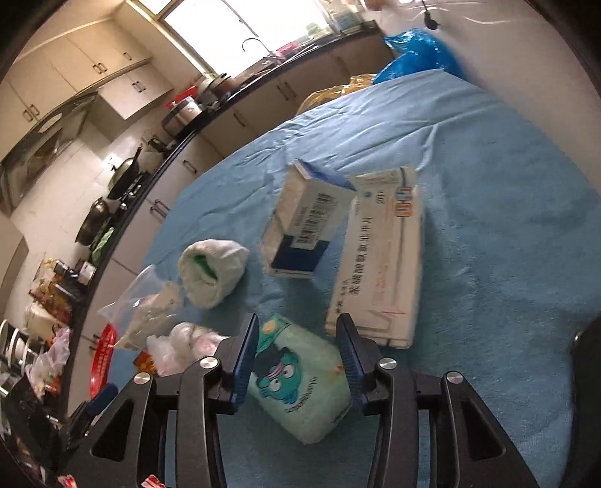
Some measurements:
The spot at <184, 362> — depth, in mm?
156
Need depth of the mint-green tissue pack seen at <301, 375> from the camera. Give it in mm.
115
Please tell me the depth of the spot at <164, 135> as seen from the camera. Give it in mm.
1609
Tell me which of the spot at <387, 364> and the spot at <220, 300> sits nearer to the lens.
spot at <387, 364>
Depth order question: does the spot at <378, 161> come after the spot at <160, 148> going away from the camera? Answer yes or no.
No.
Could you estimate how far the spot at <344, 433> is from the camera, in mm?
101
